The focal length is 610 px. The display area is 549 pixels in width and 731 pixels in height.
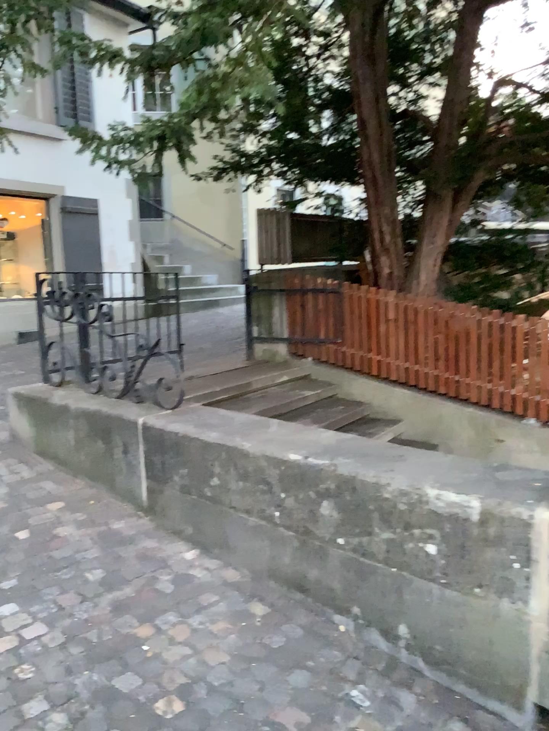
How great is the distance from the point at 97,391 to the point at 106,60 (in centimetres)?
192

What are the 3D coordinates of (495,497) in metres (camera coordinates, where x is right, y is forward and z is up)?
(0.73, 2.02, -0.46)

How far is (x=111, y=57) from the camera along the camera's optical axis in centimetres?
280

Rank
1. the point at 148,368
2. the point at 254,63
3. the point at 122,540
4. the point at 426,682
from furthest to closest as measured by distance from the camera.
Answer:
the point at 148,368 → the point at 122,540 → the point at 426,682 → the point at 254,63

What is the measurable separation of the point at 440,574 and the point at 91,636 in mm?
1323

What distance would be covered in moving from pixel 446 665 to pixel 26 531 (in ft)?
6.87

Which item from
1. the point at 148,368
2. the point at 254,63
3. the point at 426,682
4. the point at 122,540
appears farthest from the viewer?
the point at 148,368

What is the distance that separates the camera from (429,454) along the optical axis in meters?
2.44

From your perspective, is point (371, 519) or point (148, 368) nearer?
point (371, 519)

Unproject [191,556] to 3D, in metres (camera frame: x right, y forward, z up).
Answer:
(-0.39, 2.92, -0.96)

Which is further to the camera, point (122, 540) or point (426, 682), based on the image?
point (122, 540)

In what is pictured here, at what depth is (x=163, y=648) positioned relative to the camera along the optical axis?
2.27m

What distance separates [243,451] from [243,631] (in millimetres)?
740

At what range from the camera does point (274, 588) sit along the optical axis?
2672 mm

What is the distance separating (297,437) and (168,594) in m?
0.87

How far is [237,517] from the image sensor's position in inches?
111

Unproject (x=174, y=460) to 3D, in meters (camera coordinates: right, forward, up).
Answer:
(-0.51, 3.12, -0.53)

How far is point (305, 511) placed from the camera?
253cm

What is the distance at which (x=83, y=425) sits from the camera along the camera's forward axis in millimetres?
3689

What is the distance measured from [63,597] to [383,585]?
1330mm

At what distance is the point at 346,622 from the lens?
2418mm

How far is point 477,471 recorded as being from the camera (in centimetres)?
221
